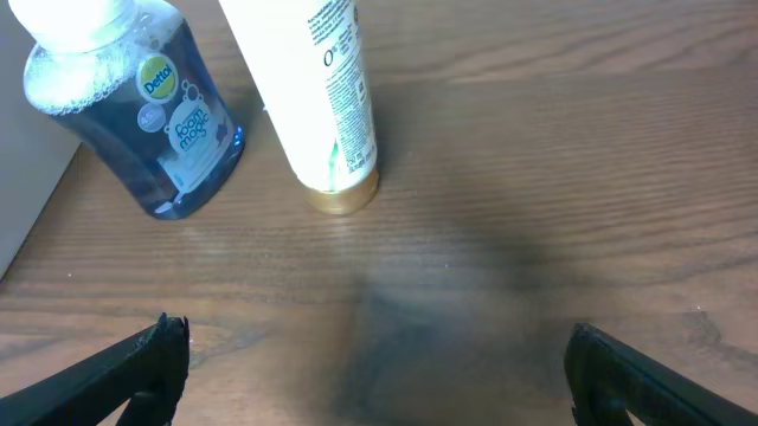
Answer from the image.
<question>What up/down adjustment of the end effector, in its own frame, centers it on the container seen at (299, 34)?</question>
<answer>up by 72 mm</answer>
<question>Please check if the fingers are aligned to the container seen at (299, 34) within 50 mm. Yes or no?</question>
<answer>no</answer>
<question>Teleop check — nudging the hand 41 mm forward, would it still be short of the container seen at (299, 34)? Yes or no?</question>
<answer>yes</answer>
